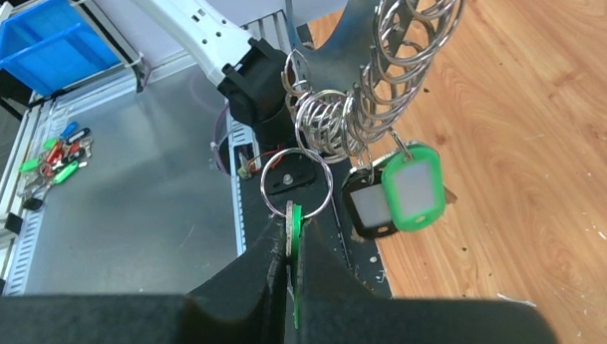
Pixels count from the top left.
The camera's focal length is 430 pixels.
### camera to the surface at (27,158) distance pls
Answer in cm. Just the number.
80.8

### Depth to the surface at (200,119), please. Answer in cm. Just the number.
70.7

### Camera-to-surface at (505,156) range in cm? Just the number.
48.5

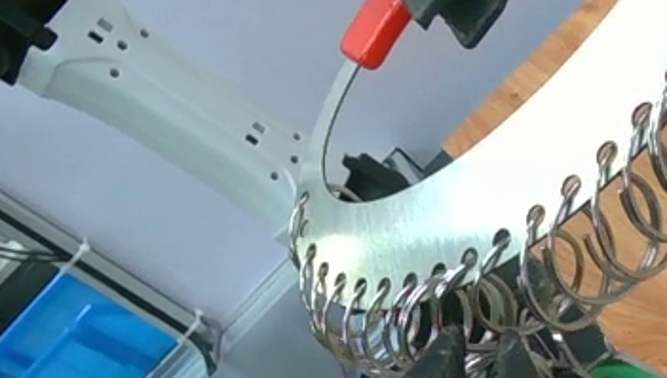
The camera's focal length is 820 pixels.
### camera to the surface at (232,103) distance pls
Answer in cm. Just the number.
53.1

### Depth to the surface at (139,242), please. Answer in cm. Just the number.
89.4

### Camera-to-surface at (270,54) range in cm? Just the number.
85.0

